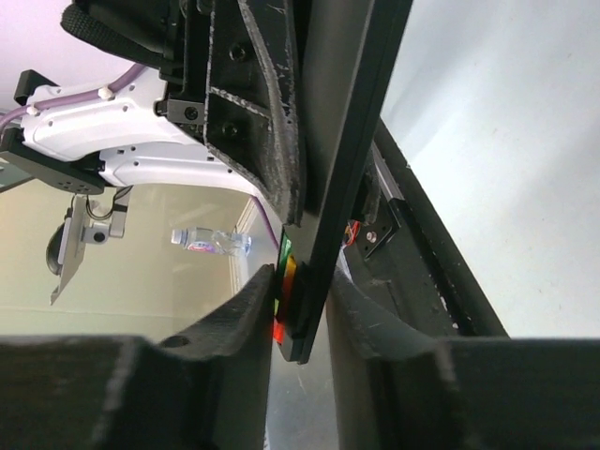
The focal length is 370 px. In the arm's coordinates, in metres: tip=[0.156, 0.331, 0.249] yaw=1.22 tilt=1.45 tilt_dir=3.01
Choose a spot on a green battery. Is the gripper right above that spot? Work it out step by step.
Green battery: at (286, 251)
Going straight down, the gripper lands at: (597, 319)
Error right in the picture ≈ 0.013 m (measured in the arm's xy plane; from this camera angle, the point appears left of the landing spot)
Error up in the picture ≈ 0.000 m
Picture right, in the arm's axes = (cos(yaw), sin(yaw)) = (cos(1.22), sin(1.22)) = (0.344, 0.939)
Picture up, in the arm's axes = (-sin(yaw), cos(yaw)) = (-0.939, 0.344)
Move = error right · picture right + error up · picture up = 0.013 · (0.344, 0.939) + 0.000 · (-0.939, 0.344) = (0.004, 0.012) m
Target = tip + move = (0.156, 0.331) + (0.004, 0.012) = (0.160, 0.343) m
Length of the move = √(0.004² + 0.012²) = 0.013 m
Lined up (within 0.02 m)? 0.013 < 0.02, so yes
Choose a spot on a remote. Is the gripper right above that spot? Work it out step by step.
Remote: at (352, 123)
Going straight down, the gripper lands at: (597, 319)
Error right in the picture ≈ 0.072 m (measured in the arm's xy plane; from this camera angle, the point appears left of the landing spot)
Error up in the picture ≈ 0.009 m
Picture right, in the arm's axes = (cos(yaw), sin(yaw)) = (cos(1.22), sin(1.22)) = (0.344, 0.939)
Picture up, in the arm's axes = (-sin(yaw), cos(yaw)) = (-0.939, 0.344)
Move = error right · picture right + error up · picture up = 0.072 · (0.344, 0.939) + 0.009 · (-0.939, 0.344) = (0.016, 0.071) m
Target = tip + move = (0.156, 0.331) + (0.016, 0.071) = (0.172, 0.402) m
Length of the move = √(0.016² + 0.071²) = 0.073 m
Lined up (within 0.02 m)? 0.073 ≥ 0.02, so no
